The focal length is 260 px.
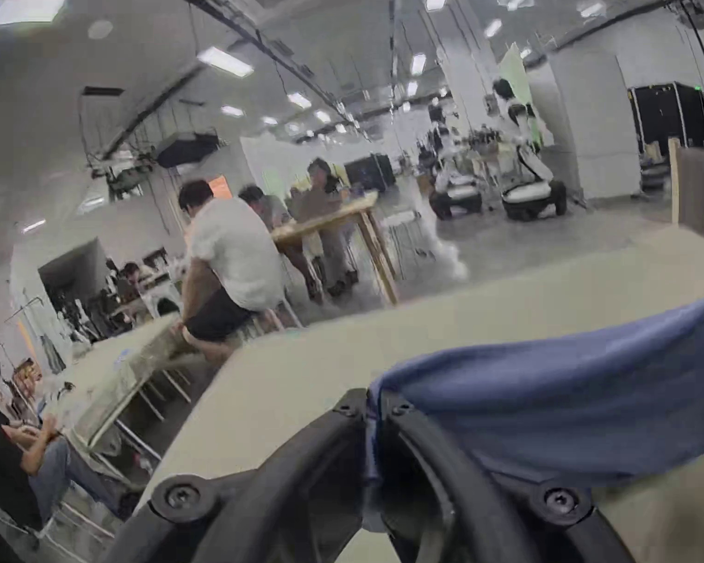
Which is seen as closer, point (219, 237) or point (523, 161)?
point (219, 237)

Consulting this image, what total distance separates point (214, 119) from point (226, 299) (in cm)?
745.0

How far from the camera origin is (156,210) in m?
5.917

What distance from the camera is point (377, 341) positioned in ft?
2.378

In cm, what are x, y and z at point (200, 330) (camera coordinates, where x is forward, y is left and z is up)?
(125.7, 81.3, -26.1)

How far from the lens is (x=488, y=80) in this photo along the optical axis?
12.343 feet

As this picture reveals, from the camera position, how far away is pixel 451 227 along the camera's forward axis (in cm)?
295.6

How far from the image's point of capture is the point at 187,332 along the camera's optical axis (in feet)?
4.086

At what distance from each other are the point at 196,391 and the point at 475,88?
635.5cm

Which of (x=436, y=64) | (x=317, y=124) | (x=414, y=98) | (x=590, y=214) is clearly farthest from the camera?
(x=317, y=124)

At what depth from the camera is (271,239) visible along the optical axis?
1.466 m

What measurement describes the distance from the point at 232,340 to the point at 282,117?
7383 mm

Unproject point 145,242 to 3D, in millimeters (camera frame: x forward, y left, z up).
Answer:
(5506, 5402, 1008)

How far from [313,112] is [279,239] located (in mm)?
6856

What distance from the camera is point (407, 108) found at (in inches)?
234.78

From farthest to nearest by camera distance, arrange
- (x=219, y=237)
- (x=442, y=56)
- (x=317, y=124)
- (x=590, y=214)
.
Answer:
1. (x=317, y=124)
2. (x=442, y=56)
3. (x=590, y=214)
4. (x=219, y=237)

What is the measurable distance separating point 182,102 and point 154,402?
290.94 inches

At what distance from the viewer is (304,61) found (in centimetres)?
559.8

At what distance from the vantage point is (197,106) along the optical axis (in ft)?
18.288

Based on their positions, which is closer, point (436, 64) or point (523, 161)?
point (523, 161)

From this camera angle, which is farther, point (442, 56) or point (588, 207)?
point (442, 56)

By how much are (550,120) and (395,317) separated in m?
3.237

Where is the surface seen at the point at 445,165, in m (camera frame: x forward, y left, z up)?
(3.055, -1.198, 1.504)
